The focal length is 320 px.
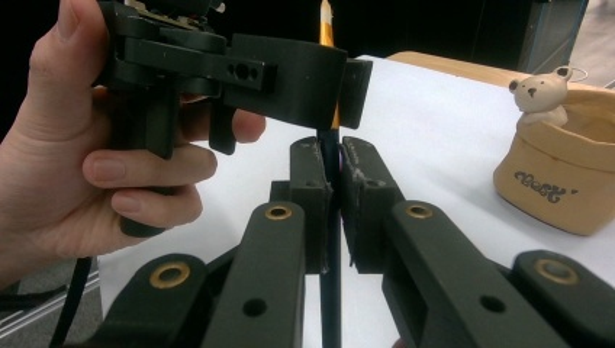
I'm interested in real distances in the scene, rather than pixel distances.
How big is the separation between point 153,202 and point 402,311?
0.443ft

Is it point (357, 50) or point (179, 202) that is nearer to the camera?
point (179, 202)

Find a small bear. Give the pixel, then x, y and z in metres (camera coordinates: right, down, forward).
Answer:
[543, 92], at (0.147, -0.051, 0.195)

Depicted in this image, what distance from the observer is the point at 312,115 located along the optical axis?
0.096m

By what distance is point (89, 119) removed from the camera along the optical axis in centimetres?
15.0

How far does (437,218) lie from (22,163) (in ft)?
0.571

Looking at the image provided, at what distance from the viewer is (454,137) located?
0.340 meters

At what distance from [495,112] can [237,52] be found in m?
0.355

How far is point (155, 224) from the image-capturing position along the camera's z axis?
164mm

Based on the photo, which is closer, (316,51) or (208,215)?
(316,51)

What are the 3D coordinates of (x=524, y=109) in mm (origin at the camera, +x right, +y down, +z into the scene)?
(145, -43, 208)

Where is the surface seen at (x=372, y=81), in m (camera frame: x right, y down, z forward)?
(0.101, -0.143, 0.490)

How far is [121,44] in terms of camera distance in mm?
124

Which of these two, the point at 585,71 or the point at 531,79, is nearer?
the point at 531,79

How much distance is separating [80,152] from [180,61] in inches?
3.44

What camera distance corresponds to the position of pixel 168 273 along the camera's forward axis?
0.061 m

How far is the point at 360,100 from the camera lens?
0.108 meters

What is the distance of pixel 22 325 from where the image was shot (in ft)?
3.061
